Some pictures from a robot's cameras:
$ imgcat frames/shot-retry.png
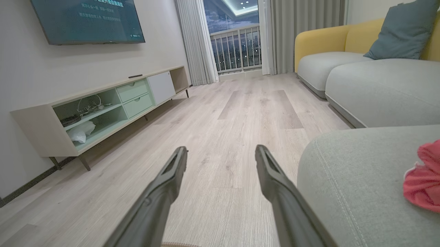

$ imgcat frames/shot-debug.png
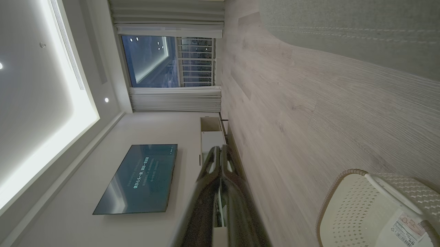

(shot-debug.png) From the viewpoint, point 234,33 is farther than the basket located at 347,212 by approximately 189 cm.
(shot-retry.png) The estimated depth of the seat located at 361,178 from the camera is 29 cm.
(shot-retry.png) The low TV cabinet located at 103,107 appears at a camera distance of 138 cm.
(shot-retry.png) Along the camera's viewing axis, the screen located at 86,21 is 139 cm out.
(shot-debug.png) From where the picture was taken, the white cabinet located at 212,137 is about 232 cm away.
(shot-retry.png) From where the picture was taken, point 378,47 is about 132 cm away.
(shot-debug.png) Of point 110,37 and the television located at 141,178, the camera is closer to the television located at 141,178.
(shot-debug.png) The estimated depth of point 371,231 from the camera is 46 cm.
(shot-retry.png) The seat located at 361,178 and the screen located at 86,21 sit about 200 cm from each other.
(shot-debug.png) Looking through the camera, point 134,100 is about 365 cm away.
